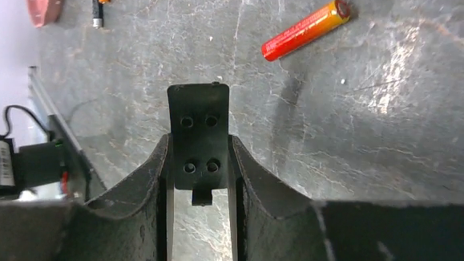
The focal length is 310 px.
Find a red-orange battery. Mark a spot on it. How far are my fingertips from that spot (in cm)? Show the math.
Where the fingertips would meet: at (201, 142), depth ≈ 14.9 cm
Red-orange battery: at (334, 13), depth ≈ 12.5 cm
Forward = object depth - fingertip depth = 12.5 - 14.9 = -2.4 cm
Right of the fingertips ≈ 5.4 cm
Down from the fingertips ≈ -5.5 cm
Total distance = sqrt(forward^2 + right^2 + down^2) = sqrt((-2.4)^2 + 5.4^2 + (-5.5)^2) = 8.1 cm
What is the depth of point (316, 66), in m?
0.144
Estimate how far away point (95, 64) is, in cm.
36.7
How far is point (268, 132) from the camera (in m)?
0.170
